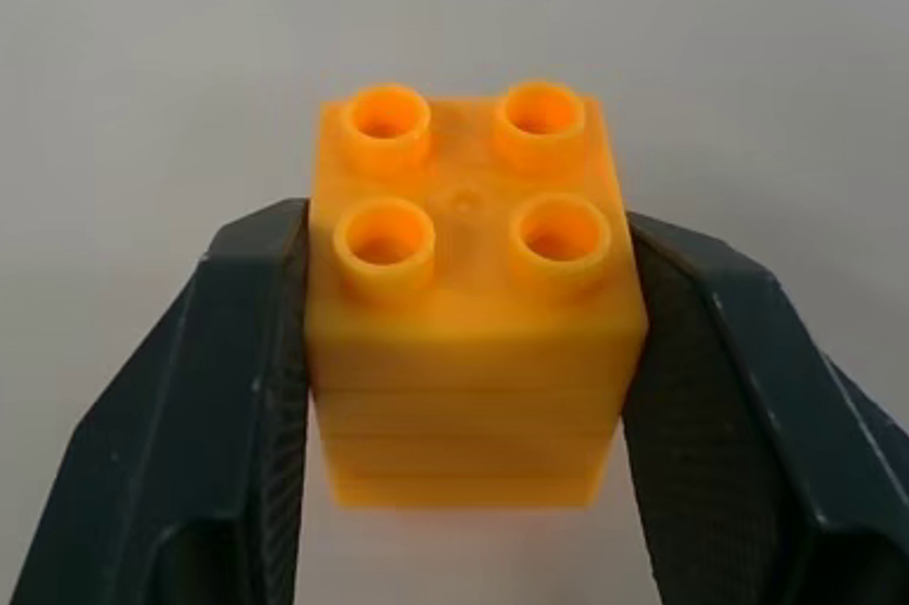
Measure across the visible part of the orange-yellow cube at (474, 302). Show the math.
Actual size ≈ 4.4 cm
Edges: (472, 100), (478, 508)
Apparent size = sqrt((478 - 472)^2 + (508 - 100)^2) = 408 px
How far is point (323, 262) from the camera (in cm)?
8.7
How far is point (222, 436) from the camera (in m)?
0.06
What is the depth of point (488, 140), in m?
0.10
